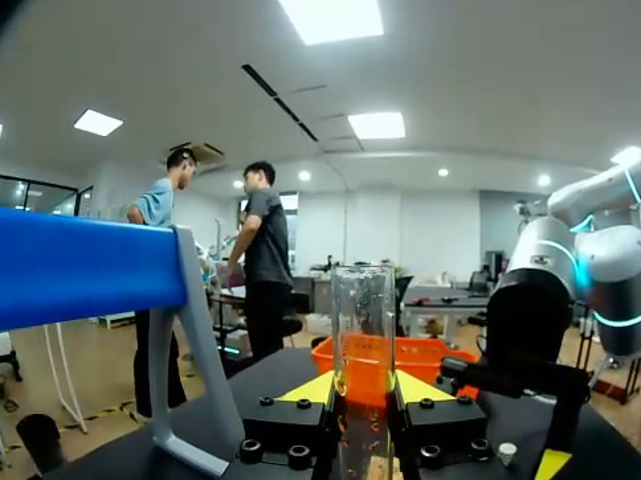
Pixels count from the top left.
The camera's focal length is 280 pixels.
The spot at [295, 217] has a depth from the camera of 5.86 metres.
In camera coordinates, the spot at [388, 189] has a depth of 5.28 metres.
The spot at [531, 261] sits 0.24 metres from the camera.
